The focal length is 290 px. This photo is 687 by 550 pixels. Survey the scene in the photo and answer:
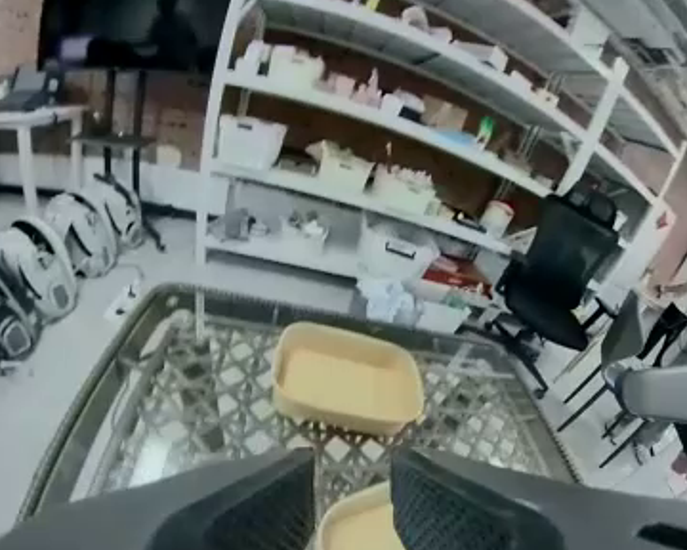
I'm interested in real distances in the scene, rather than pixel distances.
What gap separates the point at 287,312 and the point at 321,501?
264 mm

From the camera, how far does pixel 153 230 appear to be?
1.545 m

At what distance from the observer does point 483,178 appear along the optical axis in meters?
2.040

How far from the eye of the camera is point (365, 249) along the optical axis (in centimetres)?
153.4

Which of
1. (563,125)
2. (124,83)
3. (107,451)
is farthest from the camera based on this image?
(124,83)

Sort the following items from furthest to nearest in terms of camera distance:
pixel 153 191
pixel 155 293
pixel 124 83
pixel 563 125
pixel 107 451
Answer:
pixel 153 191 → pixel 124 83 → pixel 563 125 → pixel 155 293 → pixel 107 451

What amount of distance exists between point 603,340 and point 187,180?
9.189 feet

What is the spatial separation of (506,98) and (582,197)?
0.724 meters

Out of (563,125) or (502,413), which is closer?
(502,413)

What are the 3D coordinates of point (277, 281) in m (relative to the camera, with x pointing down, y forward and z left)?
(0.035, 1.637, 0.380)

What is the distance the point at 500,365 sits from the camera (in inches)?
18.09

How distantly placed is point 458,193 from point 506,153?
1.869ft

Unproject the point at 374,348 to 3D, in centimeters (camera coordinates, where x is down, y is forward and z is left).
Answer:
(9.2, 35.2, -4.0)

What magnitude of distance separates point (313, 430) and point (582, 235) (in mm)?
1811

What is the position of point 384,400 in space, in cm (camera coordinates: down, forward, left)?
(14.9, 32.1, -4.9)

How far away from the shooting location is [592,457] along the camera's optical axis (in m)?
1.069

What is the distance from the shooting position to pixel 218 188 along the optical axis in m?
1.916

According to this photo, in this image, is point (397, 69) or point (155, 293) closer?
point (155, 293)

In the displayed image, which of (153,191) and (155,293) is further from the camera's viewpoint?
(153,191)

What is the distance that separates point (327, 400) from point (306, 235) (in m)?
1.310

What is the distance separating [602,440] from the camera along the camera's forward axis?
1190 millimetres

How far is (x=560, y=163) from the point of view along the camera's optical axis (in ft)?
6.404

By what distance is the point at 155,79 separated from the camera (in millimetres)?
1541
